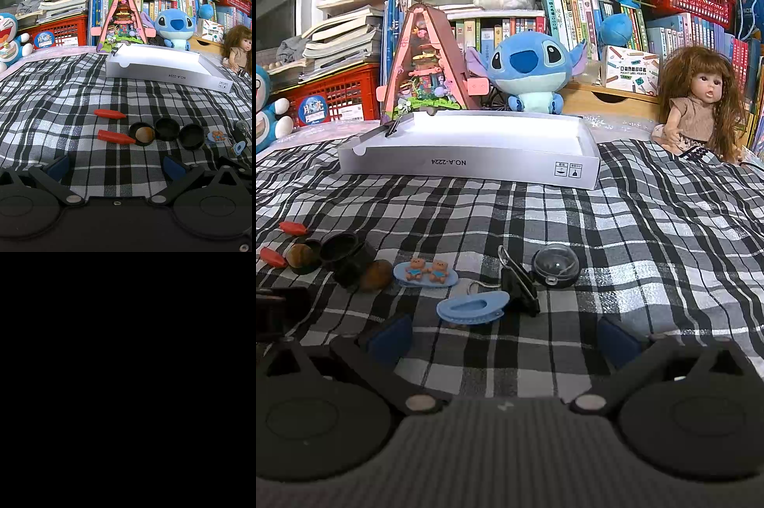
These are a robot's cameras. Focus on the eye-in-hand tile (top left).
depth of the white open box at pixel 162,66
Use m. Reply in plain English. The white open box at pixel 162,66 appears at a camera distance of 0.265 m.
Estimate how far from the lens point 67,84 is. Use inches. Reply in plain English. From the lens, point 67,84 is about 10.1 in away.
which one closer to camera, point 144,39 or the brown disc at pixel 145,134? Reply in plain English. Looking at point 144,39 and the brown disc at pixel 145,134, the camera sits closer to the brown disc at pixel 145,134.
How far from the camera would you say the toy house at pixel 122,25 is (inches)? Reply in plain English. The depth of the toy house at pixel 122,25 is 15.8 in.
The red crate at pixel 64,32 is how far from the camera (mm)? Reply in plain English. The red crate at pixel 64,32 sits 457 mm from the camera.
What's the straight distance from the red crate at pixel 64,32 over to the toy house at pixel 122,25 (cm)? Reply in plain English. In the real scene, the red crate at pixel 64,32 and the toy house at pixel 122,25 are separated by 24.9 cm, point to point.
